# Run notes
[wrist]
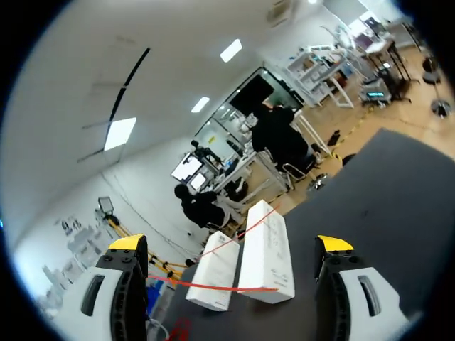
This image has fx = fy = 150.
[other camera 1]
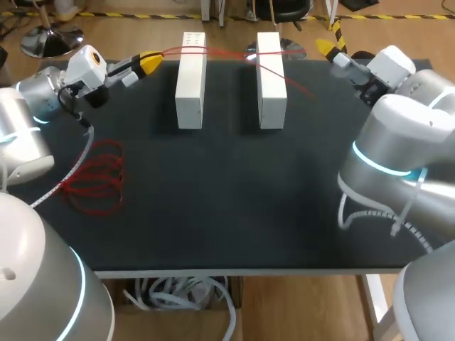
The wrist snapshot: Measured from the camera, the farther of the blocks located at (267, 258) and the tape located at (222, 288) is the blocks.
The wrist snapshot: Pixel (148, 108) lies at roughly 2.35 m from the camera.
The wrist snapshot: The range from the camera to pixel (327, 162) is 1.67 m.
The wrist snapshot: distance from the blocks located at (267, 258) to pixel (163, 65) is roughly 2.57 m
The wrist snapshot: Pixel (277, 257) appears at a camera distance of 0.28 m.
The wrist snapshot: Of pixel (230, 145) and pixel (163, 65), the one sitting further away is pixel (230, 145).
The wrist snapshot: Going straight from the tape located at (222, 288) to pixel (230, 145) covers 5.25 m.
